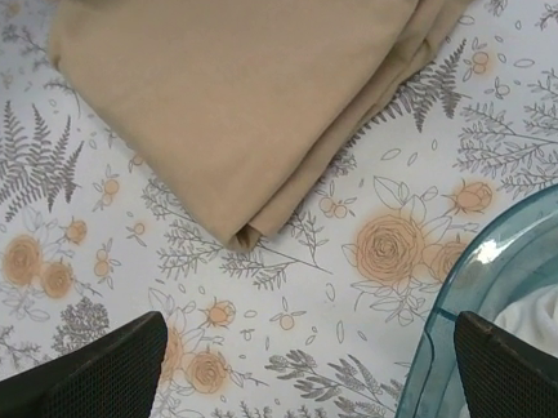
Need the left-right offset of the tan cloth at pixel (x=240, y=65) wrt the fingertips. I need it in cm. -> left by 4.5 centimetres
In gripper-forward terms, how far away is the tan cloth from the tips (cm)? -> 21.4 centimetres
